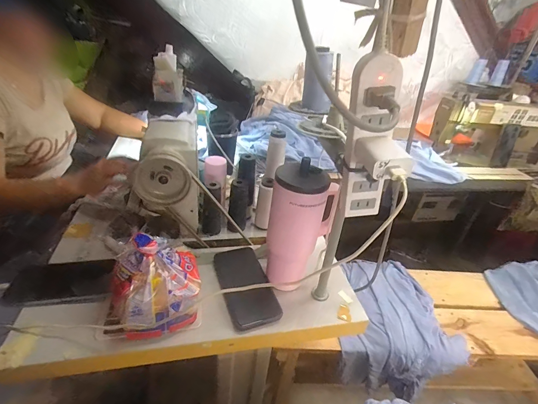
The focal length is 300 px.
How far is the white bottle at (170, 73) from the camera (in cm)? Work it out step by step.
Opposite edges: (166, 44), (168, 102)
Physical size ≈ 11.5 cm
Size in the image = sqrt((168 - 166)^2 + (102 - 44)^2) = 58 px
Depth = focal length * physical size / size in the image = 300 * 11.5 / 58 = 59.5 cm
